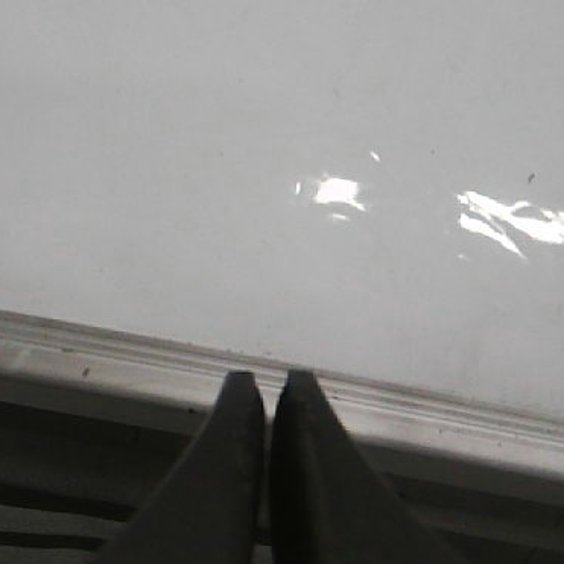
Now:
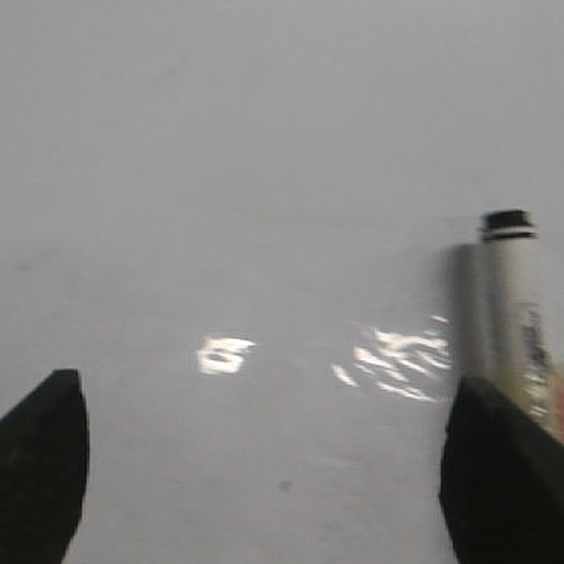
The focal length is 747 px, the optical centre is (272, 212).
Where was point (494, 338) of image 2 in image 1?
out of view
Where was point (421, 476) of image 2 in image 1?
out of view
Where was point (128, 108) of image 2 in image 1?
out of view
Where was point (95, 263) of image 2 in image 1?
out of view
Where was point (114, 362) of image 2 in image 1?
[384, 26]
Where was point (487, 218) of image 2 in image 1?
out of view
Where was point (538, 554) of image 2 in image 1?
on the gripper
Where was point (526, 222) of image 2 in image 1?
out of view
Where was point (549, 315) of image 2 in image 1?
out of view
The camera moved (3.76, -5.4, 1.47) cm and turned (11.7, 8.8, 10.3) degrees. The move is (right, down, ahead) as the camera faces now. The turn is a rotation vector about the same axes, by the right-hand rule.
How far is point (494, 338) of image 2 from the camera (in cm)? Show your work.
Same point in image 1: out of view, so can't triangulate
Depth by eye: about 21.9 cm
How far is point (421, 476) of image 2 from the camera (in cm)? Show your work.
Same point in image 1: out of view, so can't triangulate
Depth by eye: about 22.6 cm
